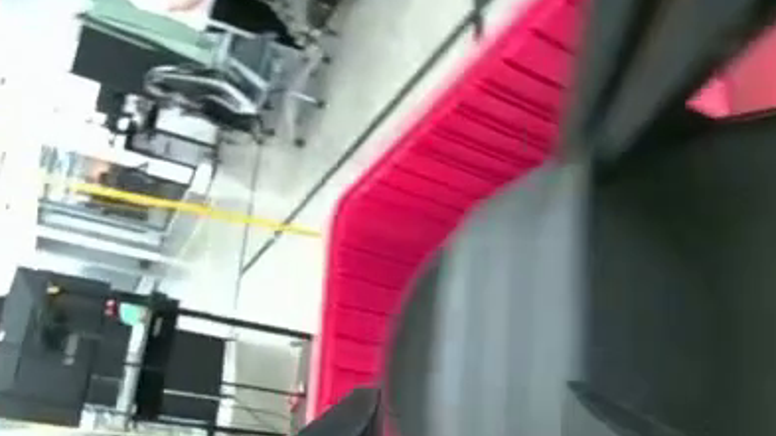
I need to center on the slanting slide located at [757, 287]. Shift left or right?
The answer is right.

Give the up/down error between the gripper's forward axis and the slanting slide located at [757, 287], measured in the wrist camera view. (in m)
It's 0.01 m up.

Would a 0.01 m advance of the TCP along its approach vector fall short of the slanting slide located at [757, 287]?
Yes

